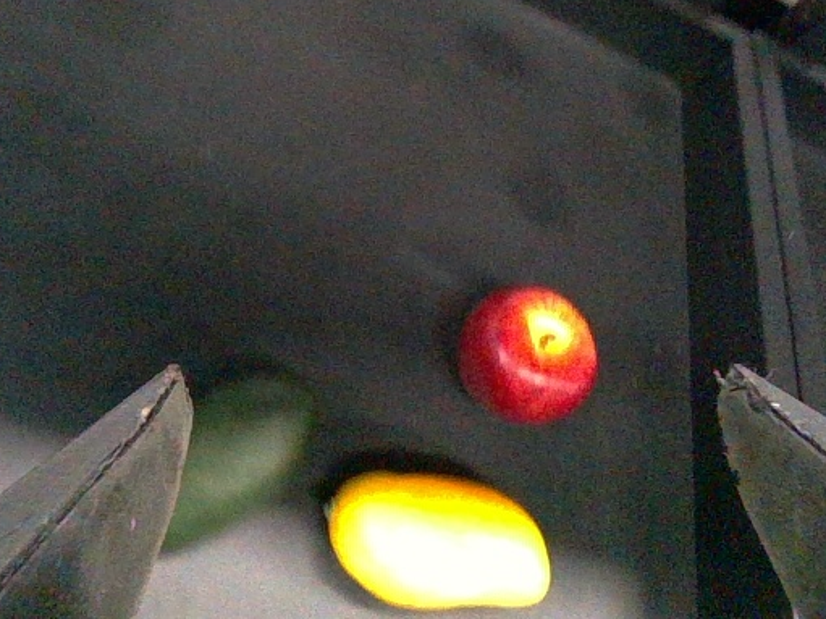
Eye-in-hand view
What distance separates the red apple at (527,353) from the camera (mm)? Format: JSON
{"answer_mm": 382}
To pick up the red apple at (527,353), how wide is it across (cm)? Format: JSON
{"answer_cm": 8.7}
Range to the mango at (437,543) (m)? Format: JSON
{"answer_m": 0.323}
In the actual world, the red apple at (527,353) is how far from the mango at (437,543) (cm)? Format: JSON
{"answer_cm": 11.9}
